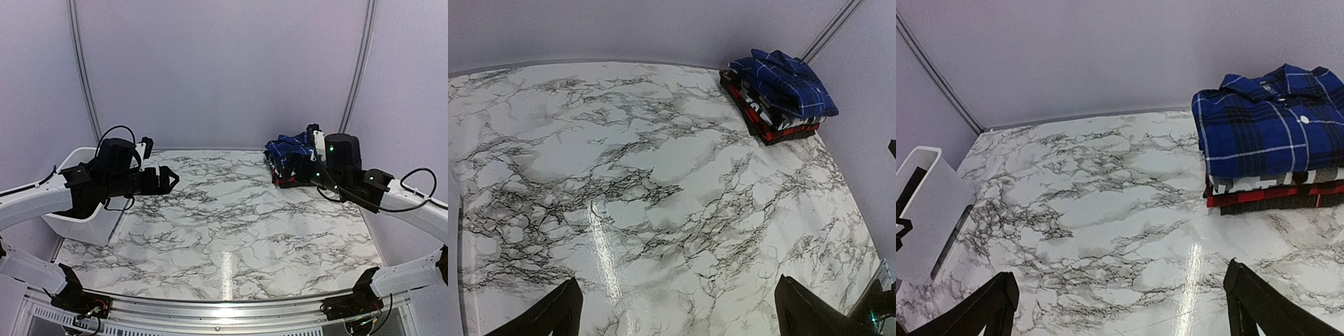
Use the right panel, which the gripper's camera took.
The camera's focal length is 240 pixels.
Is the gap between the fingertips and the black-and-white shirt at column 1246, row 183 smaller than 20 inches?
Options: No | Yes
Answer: Yes
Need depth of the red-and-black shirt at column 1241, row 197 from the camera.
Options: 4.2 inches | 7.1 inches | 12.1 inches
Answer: 12.1 inches
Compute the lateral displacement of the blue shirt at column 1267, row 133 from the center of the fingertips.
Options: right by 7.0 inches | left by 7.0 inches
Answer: right by 7.0 inches
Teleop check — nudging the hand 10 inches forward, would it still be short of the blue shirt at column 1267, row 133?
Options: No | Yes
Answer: No
